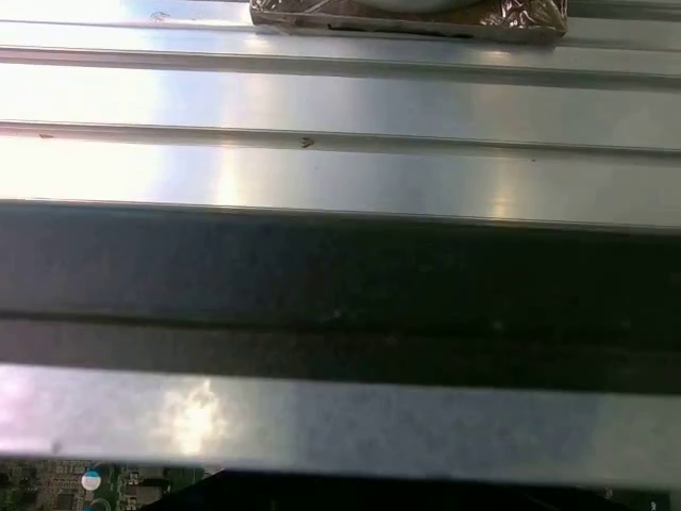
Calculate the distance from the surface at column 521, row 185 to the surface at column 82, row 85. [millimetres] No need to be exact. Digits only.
233
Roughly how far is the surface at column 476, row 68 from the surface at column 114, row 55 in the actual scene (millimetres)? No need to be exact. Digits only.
190
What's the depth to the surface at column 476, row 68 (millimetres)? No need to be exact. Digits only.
218
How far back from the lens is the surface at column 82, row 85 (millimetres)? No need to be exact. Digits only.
218
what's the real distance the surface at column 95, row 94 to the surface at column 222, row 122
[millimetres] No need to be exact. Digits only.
69
